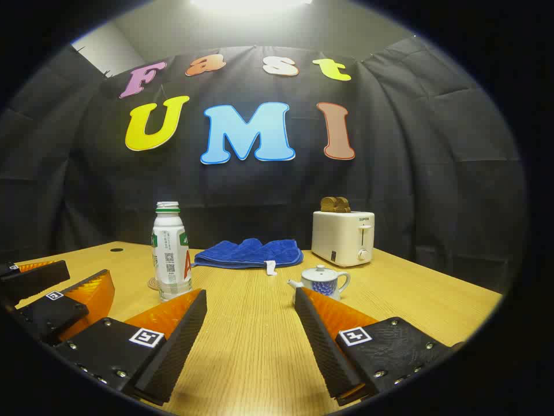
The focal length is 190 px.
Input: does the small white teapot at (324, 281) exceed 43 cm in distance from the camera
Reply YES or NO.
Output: NO
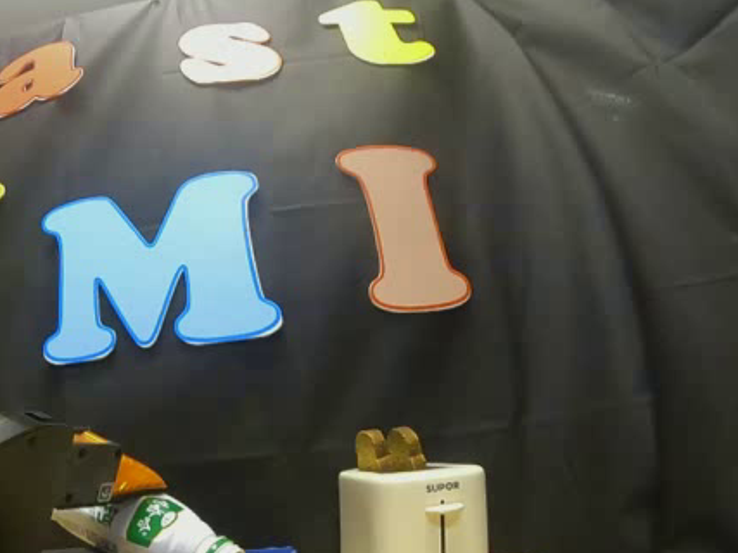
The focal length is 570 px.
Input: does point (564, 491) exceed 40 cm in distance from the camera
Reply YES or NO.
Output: YES
